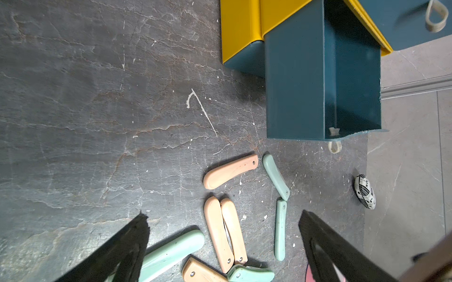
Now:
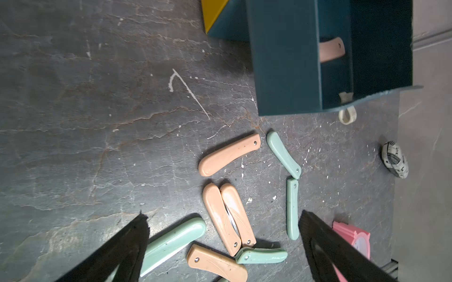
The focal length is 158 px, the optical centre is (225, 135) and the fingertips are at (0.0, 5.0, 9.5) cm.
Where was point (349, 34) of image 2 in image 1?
[334, 82]
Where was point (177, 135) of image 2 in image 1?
[188, 148]
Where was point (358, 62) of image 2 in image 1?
[340, 105]
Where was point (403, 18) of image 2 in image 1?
[374, 76]
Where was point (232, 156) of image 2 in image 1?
[233, 173]
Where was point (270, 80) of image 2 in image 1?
[282, 112]
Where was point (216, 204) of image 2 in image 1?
[216, 217]
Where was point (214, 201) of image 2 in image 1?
[214, 215]
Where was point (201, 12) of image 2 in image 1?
[220, 45]
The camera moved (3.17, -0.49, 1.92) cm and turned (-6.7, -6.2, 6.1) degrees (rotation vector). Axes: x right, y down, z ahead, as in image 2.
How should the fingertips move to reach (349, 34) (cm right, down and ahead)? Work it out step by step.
Same point in image 1: (334, 82)
Lens distortion: small
Corrected for the turn = (334, 82) rotated by (6.7, 6.2, -6.1) degrees = (360, 40)
Disparity in x = 360 - 349 = 11 px
Pixels from centre = 360 - 225 = 135 px
Depth = (focal length * move right - pixels from centre * move ahead) / disparity = (158 * 3.17 - 135 * 1.92) / 11 = (500.86 - 259.2) / 11 = 241.66 / 11 = 22.0 cm
Right of the camera ~ 17.2 cm
Down from the camera ~ -13.1 cm
From the fingertips = (right, down, depth) - fingertips = (17.2, -13.1, 22.0) - (0.0, 5.0, 9.5) = (17.2, -18.1, 12.5) cm
Is that point where the fingertips would close? no
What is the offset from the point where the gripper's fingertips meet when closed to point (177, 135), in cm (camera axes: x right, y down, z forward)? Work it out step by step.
Same point in image 1: (188, 148)
Lens distortion: small
Corrected for the turn = (188, 148) rotated by (6.7, 6.2, -6.1) degrees = (206, 132)
Disparity in x = 206 - 177 = 29 px
Pixels from centre = 206 - 225 = -19 px
Depth = (focal length * move right - pixels from centre * move ahead) / disparity = (158 * 3.17 - (-19) * 1.92) / 29 = (500.86 - (-36.48)) / 29 = 537.34 / 29 = 18.5 cm
Right of the camera = (x - centre x) * depth / focal length = (177 - 225) * 18.5 / 158 = -5.6 cm
Down from the camera = (y - centre y) * depth / focal length = (135 - 135) * 18.5 / 158 = 0.0 cm
From the fingertips = (right, down, depth) - fingertips = (-5.6, 0.0, 18.5) - (0.0, 5.0, 9.5) = (-5.6, -5.0, 9.0) cm
Is that point where the fingertips would close? no
